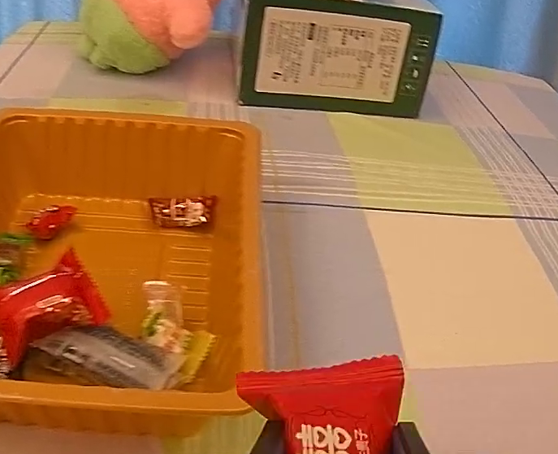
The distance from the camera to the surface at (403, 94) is 658 mm.
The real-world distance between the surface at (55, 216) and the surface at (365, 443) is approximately 355 mm.
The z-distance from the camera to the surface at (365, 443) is 135 mm.
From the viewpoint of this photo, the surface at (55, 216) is 431 mm away.
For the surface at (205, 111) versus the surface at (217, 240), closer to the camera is the surface at (217, 240).
